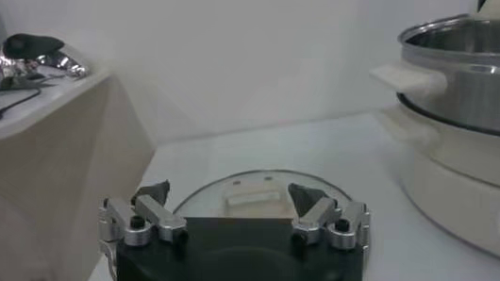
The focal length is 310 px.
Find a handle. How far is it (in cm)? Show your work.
Location: (409, 79)
Edges: (374, 69), (444, 89)
Apparent span = sqrt((444 - 374)^2 + (89 - 69)^2) = 73 px
True span ≈ 7.8 cm
Depth = focal length * true span / apparent span = 310 * 7.8 / 73 = 33.1 cm
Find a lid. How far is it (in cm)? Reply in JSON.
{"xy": [248, 194], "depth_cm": 42.1}
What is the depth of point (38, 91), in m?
0.59
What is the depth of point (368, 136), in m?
0.60
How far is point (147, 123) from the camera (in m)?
0.76
